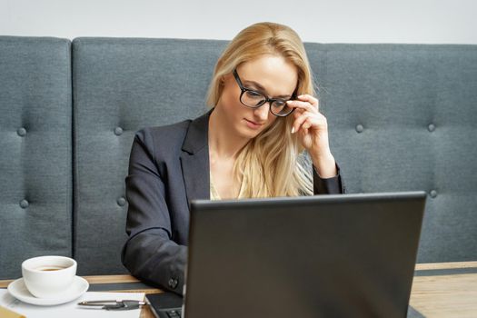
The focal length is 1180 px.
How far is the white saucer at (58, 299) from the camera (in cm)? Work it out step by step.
Edges: (7, 290), (88, 288)
Actual size ≈ 15.3 cm
Size in pixels = sqrt((88 - 7)^2 + (290 - 288)^2) = 81 px
Depth = focal length * actual size / size in pixels = 1180 * 15.3 / 81 = 222.9 cm
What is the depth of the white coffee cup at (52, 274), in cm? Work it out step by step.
Edges: (21, 272), (76, 272)
Actual size ≈ 10.1 cm
Size in pixels = 76 - 21 = 55 px
Depth = focal length * actual size / size in pixels = 1180 * 10.1 / 55 = 216.7 cm
